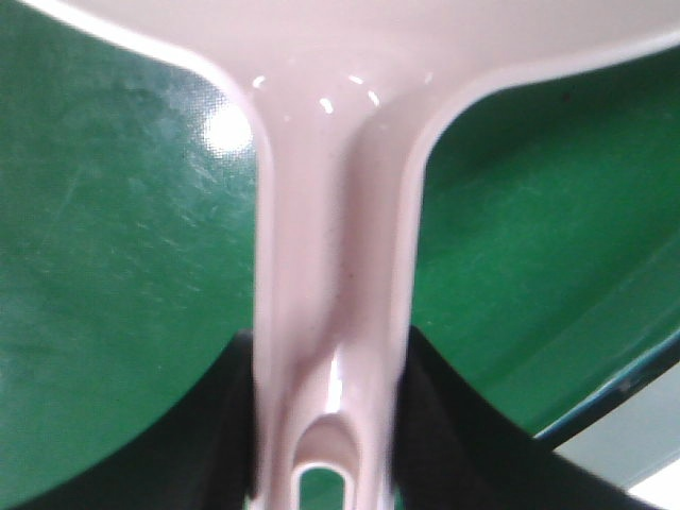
**Which of pixel <527, 334> and pixel <402, 44> is at the front, depth-wise? Answer in JSON.**
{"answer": "pixel <402, 44>"}

**How far does pixel <457, 30> lie from the point of view of this shot in mm? Answer in JSON.**
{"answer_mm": 124}

**Work out how far pixel <527, 334> is from pixel <402, 44>. Give it in mm. Answer in JSON.**
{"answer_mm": 139}

**Am I right that pixel <566, 213> is closer to the camera than pixel <334, 377>, or not? Answer in JSON.**
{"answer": false}

**Is pixel <69, 275> farther from the camera than pixel <336, 29>, or is it the other way around? Answer in JSON.**
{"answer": "pixel <69, 275>"}

**Measure the straight-line distance from pixel <457, 30> to pixel <566, 213>. Give it in mm. Answer in JSON.**
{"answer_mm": 90}

